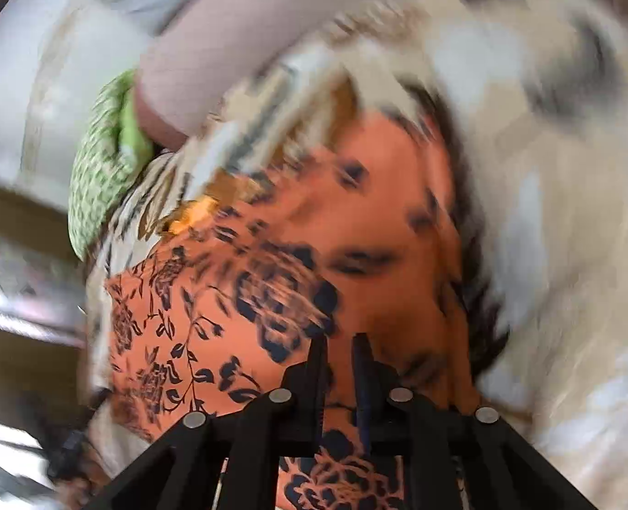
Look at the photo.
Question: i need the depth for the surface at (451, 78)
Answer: 17.3cm

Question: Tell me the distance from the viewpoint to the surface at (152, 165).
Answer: 58.4cm

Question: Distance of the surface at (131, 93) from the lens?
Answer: 57.1cm

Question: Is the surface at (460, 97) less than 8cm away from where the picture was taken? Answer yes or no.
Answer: No

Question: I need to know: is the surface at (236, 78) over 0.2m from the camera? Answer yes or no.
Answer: Yes

